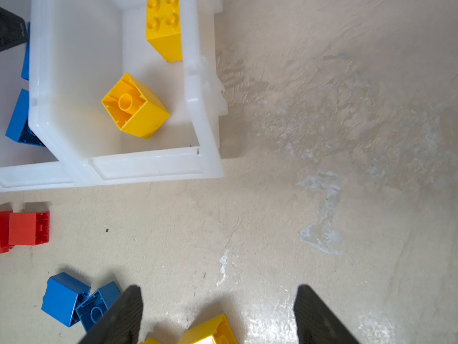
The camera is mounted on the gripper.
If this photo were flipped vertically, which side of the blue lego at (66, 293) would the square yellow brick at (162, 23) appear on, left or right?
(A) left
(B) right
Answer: (B) right
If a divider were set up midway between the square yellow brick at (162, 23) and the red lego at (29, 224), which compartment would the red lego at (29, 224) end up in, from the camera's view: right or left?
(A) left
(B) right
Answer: (A) left
